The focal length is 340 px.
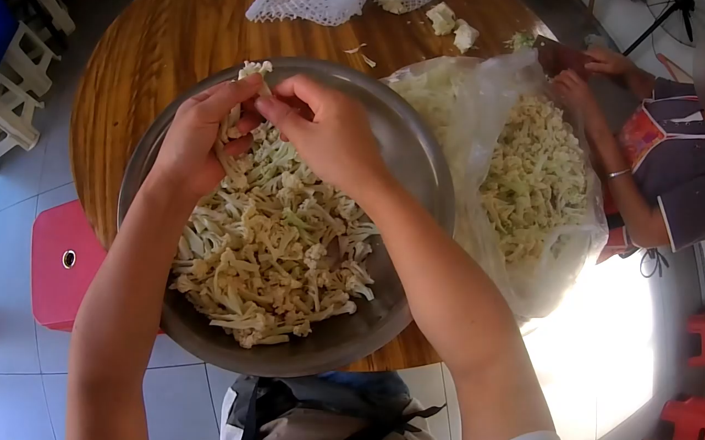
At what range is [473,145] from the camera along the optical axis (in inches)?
13.92

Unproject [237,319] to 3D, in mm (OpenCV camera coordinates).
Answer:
(-109, 94, 298)

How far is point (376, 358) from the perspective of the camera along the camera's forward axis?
1.271 feet

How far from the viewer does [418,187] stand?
0.384m

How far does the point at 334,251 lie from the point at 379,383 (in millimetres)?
228

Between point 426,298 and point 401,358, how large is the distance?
0.158m

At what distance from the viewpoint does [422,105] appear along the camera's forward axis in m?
0.421

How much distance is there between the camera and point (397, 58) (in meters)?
0.538

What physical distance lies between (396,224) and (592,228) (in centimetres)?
35.5

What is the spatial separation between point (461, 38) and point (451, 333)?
0.537 m

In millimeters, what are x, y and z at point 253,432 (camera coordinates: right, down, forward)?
(-140, 302, 398)

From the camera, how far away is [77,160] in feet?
1.331

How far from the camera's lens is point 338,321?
37.1 centimetres

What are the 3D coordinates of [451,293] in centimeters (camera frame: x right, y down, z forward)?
(8.1, 5.8, 26.1)

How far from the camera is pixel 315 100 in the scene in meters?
0.253

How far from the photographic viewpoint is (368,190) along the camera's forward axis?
0.851 ft
